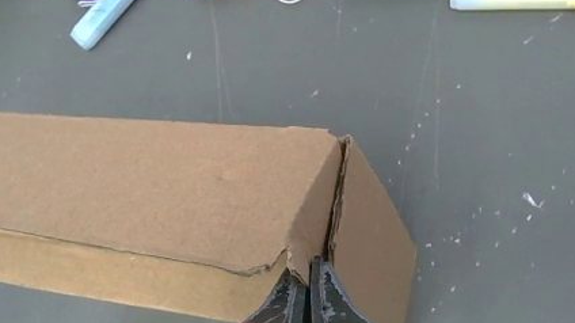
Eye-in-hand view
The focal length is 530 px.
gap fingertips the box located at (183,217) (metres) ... 0.041
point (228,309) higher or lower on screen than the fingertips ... lower
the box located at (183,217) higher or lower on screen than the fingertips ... higher
